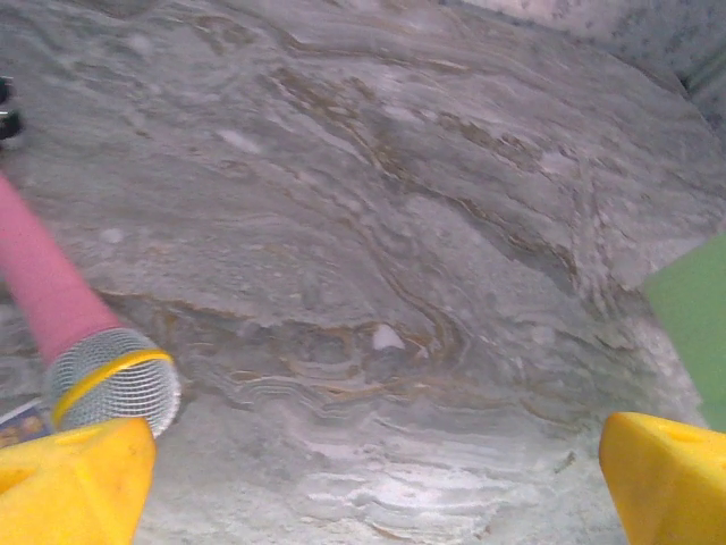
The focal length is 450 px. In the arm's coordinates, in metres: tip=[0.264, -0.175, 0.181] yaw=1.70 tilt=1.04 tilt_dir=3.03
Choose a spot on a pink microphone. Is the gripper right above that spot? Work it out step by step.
Pink microphone: pixel (51, 307)
Spot straight below the gripper: (253, 500)
Offset right in the picture: about -0.108 m
Offset up in the picture: about 0.075 m
Picture right, in the arm's axes = (cos(yaw), sin(yaw)) = (cos(1.70), sin(1.70)) = (-0.129, 0.992)
Picture up, in the arm's axes = (-sin(yaw), cos(yaw)) = (-0.992, -0.129)
Move = offset right * picture right + offset up * picture up = -0.108 * (-0.129, 0.992) + 0.075 * (-0.992, -0.129) = (-0.060, -0.117) m
Target = tip + move = (0.264, -0.175) + (-0.060, -0.117) = (0.204, -0.292) m
Length of the move = sqrt((-0.060)^2 + (-0.117)^2) = 0.131 m
Lined up (within 0.02 m)? 0.131 >= 0.02, so no
